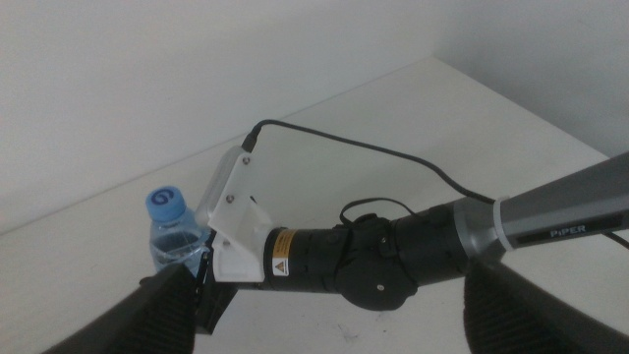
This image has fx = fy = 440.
How far does the TCP still need to travel forward to reach the level of the bottle seen at (173, 231) in centimetres? A rough figure will do.
=> Approximately 24 cm
What lateral correction lines the TCP up with the bottle seen at (173, 231) in centimetres? A rough figure will do.
=> Left by 13 cm
